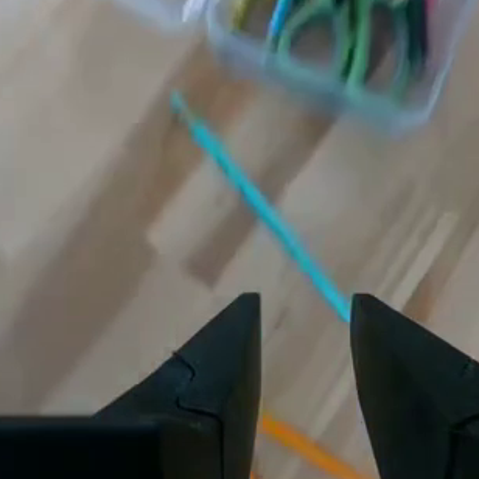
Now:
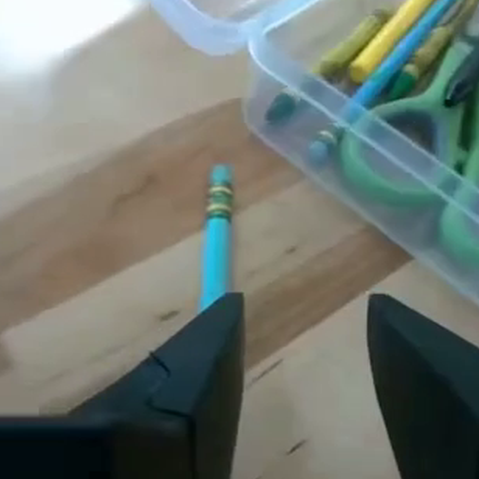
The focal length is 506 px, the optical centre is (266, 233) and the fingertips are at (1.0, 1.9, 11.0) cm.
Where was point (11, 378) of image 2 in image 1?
[157, 270]
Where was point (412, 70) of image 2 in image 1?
out of view
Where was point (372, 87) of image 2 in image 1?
out of view
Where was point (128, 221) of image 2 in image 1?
[176, 148]
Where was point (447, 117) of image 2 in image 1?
[338, 10]
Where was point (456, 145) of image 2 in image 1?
[347, 28]
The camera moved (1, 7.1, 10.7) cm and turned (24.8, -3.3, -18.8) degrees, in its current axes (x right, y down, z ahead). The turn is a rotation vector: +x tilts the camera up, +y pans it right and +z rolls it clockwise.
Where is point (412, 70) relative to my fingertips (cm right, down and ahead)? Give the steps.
In image 1: out of view, so can't triangulate
Estimated depth ~ 20.6 cm
Right of the camera = (x - centre x) * depth / focal length = (412 - 266) * 20.6 / 506 = 5.9 cm
Down from the camera = (y - centre y) * depth / focal length = (70 - 233) * 20.6 / 506 = -6.6 cm
Offset = (right, down, depth) - fingertips = (5.9, -6.6, 20.6) - (1.0, 1.9, 11.0) = (4.9, -8.5, 9.6) cm
Would the fingertips close on that exact spot? no
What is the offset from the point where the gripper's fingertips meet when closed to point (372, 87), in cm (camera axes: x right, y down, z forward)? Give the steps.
In image 1: out of view, so can't triangulate
Estimated depth ~ 20.0 cm
Right of the camera = (x - centre x) * depth / focal length = (372 - 266) * 20.0 / 506 = 4.2 cm
Down from the camera = (y - centre y) * depth / focal length = (87 - 233) * 20.0 / 506 = -5.8 cm
Offset = (right, down, depth) - fingertips = (4.2, -5.8, 20.0) - (1.0, 1.9, 11.0) = (3.2, -7.7, 9.0) cm
Would the fingertips close on that exact spot? no
